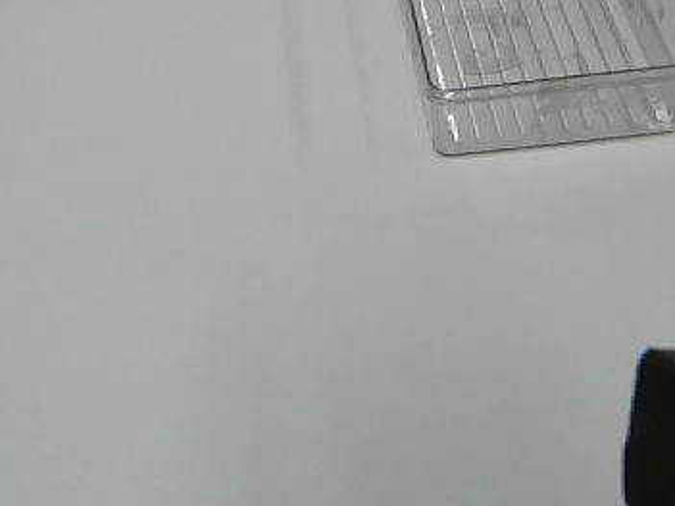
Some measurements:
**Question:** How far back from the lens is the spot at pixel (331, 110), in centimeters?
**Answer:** 49.2cm

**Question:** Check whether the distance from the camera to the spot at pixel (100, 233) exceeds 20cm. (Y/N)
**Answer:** Y

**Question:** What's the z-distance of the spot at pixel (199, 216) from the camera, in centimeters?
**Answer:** 45.3cm

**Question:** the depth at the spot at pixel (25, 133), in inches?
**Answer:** 19.2in

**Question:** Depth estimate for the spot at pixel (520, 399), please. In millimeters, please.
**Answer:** 393mm

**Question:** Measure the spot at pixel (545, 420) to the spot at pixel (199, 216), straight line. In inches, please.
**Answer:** 7.2in

